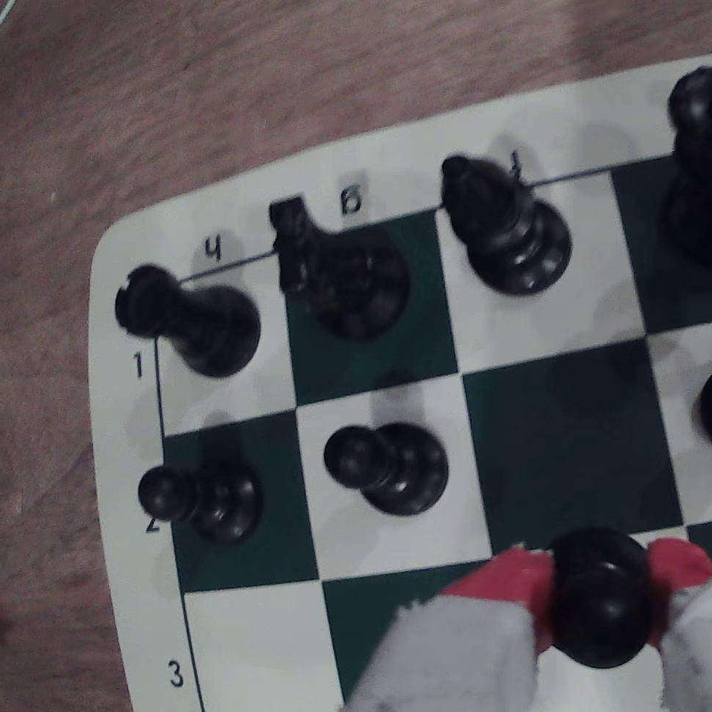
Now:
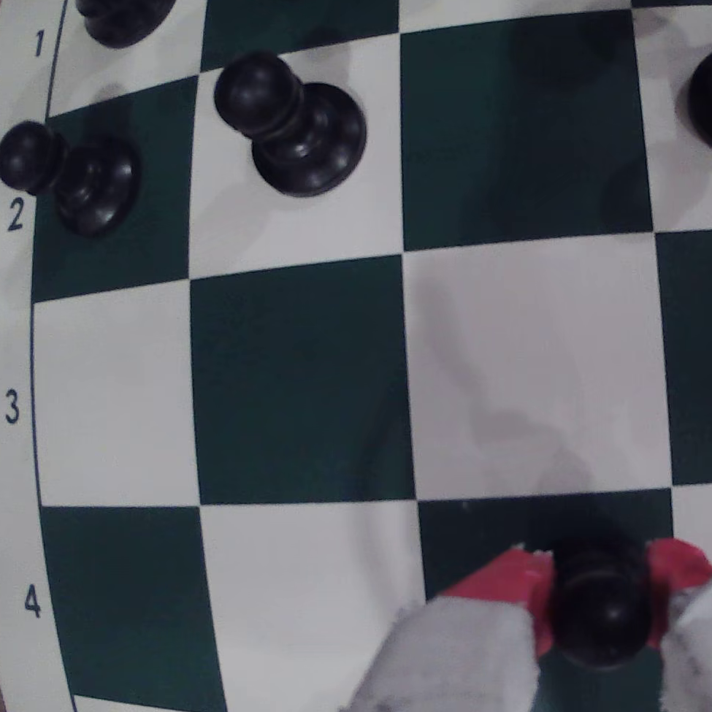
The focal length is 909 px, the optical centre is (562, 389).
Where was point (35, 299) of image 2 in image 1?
[183, 590]
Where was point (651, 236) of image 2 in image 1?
[683, 528]
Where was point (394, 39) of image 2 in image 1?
[457, 378]
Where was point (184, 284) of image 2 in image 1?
[316, 584]
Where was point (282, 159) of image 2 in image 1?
[385, 493]
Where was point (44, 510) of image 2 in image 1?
out of view
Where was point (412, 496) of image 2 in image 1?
out of view
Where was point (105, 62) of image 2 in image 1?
[207, 390]
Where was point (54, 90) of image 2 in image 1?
[164, 411]
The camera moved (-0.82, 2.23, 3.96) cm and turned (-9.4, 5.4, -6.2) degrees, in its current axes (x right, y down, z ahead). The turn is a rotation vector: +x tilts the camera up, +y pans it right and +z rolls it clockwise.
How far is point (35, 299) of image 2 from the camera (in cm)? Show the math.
In image 1: (183, 590)
Lens distortion: too large to triangulate
Depth by eye ~ 14.0 cm
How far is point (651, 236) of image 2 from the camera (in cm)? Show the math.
In image 1: (683, 528)
Lens distortion: small
Without the rotation = (683, 528) rotated by (9.4, -5.4, 6.2) degrees = (588, 385)
Shift in y = 385 - 236 = 149 px
Pixels from centre = 385 - 389 = -4 px
Depth = (focal length * move down - pixels from centre * move ahead) / shift = (909 * 2.23 - (-4) * 3.96) / 149 = (2027.07 - (-15.84)) / 149 = 2042.91 / 149 = 13.7 cm
